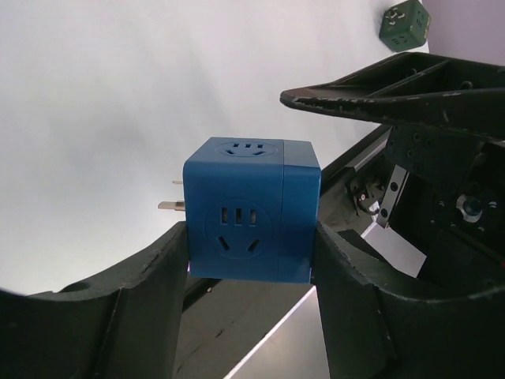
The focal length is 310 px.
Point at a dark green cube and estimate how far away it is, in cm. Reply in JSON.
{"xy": [405, 21], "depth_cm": 50.2}
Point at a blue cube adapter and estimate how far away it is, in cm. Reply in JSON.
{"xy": [251, 189], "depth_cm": 12.5}
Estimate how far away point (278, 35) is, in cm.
40.0
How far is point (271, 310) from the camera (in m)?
0.434
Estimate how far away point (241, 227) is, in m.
0.130
